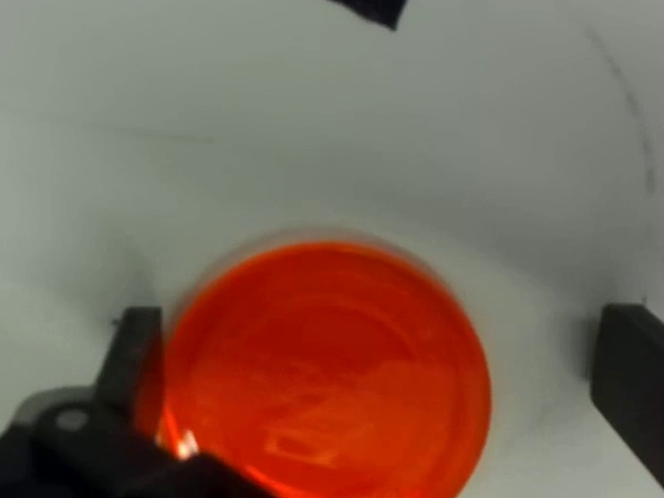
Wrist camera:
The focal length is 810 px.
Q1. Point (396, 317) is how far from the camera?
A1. 6.4 inches

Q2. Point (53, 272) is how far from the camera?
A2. 6.0 inches

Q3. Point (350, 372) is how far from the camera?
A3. 6.4 inches

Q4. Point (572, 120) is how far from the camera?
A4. 6.4 inches

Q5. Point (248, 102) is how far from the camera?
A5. 6.0 inches

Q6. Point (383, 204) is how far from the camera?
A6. 6.3 inches

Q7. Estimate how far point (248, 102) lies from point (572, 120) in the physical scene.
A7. 2.4 inches

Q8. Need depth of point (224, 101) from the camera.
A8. 6.0 inches

